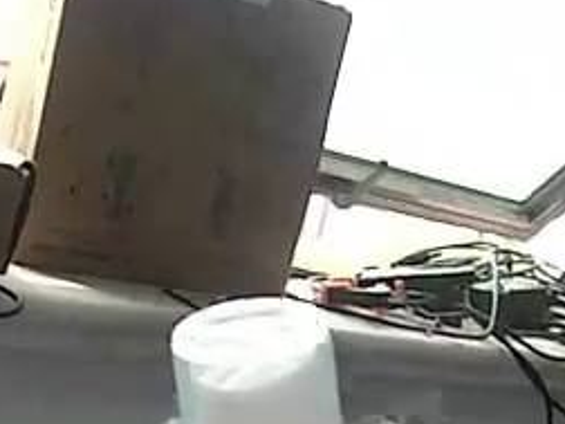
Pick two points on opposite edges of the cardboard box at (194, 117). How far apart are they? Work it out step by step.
Physical size ≈ 18.7 cm
Edge pixels: (11, 77), (322, 146)
Apparent size = √((322 − 11)² + (146 − 77)²) = 319 px
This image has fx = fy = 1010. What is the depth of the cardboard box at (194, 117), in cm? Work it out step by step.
Depth = focal length × physical size ÷ apparent size = 1010 × 18.7 ÷ 319 = 59.2 cm
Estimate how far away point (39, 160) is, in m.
0.53
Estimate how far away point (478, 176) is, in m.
1.16
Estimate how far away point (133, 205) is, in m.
0.56
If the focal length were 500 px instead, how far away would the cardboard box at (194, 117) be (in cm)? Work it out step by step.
Depth = focal length × physical size ÷ apparent size = 500 × 18.7 ÷ 319 = 29.3 cm
